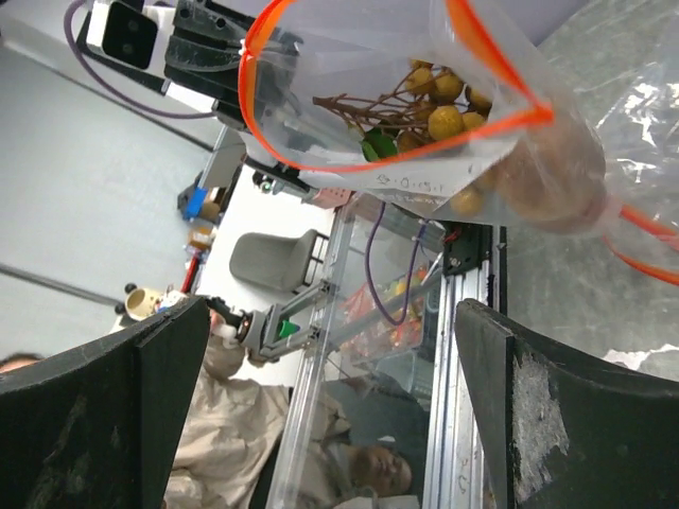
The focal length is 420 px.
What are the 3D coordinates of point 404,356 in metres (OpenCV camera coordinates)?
(0.092, 0.169, 0.668)

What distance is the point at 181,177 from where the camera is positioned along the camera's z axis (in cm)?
299.9

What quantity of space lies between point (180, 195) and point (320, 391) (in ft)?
8.050

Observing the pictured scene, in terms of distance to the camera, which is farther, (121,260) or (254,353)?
(121,260)

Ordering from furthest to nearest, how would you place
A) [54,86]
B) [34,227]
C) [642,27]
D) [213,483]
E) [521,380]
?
1. [54,86]
2. [34,227]
3. [213,483]
4. [642,27]
5. [521,380]

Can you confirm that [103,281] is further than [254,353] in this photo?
Yes

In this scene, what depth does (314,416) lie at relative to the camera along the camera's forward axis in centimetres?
84.0

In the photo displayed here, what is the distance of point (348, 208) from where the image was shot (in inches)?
43.93

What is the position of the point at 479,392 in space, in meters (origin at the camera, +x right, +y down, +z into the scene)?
(0.037, 0.040, 0.118)

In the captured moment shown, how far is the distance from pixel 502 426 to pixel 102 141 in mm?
3287

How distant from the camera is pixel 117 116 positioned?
9.528ft

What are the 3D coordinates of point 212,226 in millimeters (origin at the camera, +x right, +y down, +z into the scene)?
(-960, -179, 2968)

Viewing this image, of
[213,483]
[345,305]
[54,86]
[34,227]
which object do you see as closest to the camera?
[345,305]

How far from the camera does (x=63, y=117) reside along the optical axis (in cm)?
272.9

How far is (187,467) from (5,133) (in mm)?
2581

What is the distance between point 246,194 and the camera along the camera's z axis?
9.774 ft

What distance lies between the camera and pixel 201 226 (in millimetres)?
2946

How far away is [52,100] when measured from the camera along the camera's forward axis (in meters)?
2.730

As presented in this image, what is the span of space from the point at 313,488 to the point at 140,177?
2.663 meters

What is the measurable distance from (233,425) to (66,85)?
2804 millimetres

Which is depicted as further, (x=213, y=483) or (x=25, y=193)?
(x=25, y=193)

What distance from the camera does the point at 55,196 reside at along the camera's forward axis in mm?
2563

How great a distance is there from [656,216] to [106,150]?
3158 mm
